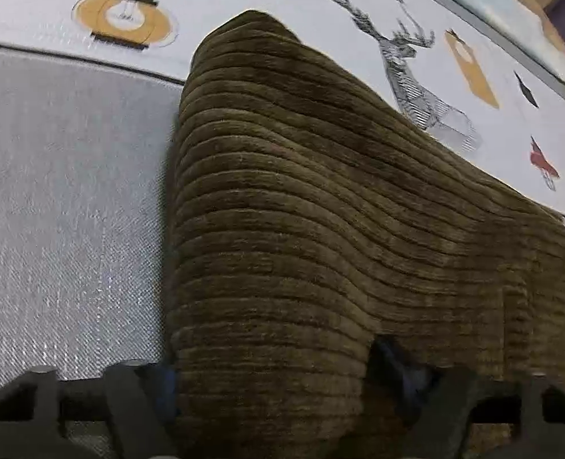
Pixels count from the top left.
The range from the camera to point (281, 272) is 12.4 cm.
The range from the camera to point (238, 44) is 14.5 cm.
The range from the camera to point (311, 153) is 14.5 cm.
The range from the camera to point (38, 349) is 12.7 cm.
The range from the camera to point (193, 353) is 11.7 cm.
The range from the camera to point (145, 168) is 18.1 cm.
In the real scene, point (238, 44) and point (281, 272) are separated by 8.4 cm, point to point.
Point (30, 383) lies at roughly 8.1 cm from the camera.
